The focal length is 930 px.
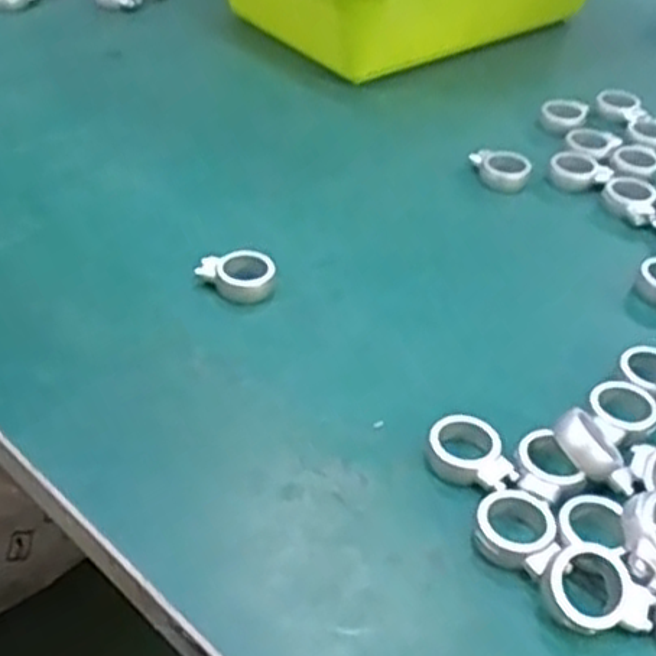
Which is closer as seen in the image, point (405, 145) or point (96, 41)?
point (405, 145)

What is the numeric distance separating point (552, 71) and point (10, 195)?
348mm

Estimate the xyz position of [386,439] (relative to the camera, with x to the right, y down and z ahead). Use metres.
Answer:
(0.022, 0.042, 0.345)

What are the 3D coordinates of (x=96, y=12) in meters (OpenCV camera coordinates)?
(-0.159, -0.217, 0.633)

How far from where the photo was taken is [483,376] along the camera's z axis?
14.86 inches

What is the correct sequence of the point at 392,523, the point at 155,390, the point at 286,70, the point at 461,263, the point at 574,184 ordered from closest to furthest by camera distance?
1. the point at 392,523
2. the point at 155,390
3. the point at 461,263
4. the point at 574,184
5. the point at 286,70

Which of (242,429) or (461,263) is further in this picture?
(461,263)

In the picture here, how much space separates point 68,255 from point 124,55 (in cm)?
22.2

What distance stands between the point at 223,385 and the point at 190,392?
1.3 centimetres

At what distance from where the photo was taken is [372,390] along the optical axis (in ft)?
1.200

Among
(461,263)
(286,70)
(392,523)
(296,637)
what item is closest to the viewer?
(296,637)

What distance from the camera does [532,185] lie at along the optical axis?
49.1 centimetres

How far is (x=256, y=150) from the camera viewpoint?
50.5 centimetres

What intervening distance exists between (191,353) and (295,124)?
20.8cm

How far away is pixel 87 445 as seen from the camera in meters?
0.330

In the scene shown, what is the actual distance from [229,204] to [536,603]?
247 mm

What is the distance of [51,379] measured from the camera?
355mm

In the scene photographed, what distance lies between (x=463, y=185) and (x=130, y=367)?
0.216 m

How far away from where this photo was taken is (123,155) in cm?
48.5

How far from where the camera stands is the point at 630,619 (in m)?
0.282

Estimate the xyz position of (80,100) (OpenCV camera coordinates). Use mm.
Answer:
(-144, -132, 533)

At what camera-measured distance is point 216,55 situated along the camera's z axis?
599 millimetres

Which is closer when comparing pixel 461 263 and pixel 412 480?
pixel 412 480
